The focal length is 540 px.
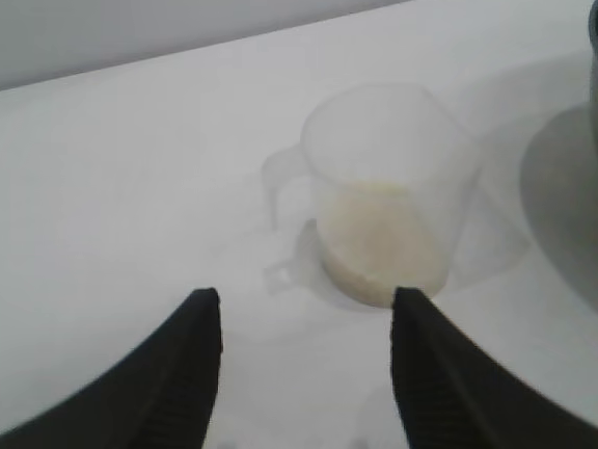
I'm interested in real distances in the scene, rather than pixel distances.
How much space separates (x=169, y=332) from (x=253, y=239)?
16.9 cm

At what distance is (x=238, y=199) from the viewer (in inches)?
11.38

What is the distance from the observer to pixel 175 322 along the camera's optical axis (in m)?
0.102

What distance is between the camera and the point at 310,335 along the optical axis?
22.6cm

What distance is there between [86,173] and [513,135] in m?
0.249

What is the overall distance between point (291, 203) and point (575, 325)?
5.64 inches

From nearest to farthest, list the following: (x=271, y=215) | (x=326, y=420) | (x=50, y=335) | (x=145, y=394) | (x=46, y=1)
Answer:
(x=145, y=394) < (x=326, y=420) < (x=50, y=335) < (x=271, y=215) < (x=46, y=1)

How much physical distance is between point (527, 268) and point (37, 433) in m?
0.221

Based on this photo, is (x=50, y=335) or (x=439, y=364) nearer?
(x=439, y=364)

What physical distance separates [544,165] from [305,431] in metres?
0.193

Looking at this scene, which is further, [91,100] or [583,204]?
[91,100]

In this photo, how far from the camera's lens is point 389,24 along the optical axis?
421 millimetres

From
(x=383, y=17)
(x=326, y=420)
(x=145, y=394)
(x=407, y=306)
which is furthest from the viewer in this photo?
(x=383, y=17)

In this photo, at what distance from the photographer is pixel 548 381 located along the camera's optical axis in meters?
0.205

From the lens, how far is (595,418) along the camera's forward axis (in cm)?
19.4

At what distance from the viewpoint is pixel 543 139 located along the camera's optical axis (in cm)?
30.6

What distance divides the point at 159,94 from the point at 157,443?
1.067 ft

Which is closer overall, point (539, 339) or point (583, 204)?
point (539, 339)

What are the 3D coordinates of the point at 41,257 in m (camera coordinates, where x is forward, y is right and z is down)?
(0.269, -0.127, 0.016)

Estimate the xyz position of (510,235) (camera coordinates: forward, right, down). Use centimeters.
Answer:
(25.8, 10.2, 0.5)

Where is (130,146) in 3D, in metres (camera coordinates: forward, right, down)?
(0.329, -0.103, -0.048)

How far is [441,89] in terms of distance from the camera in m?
0.351

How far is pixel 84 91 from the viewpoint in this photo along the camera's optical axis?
37.7 cm
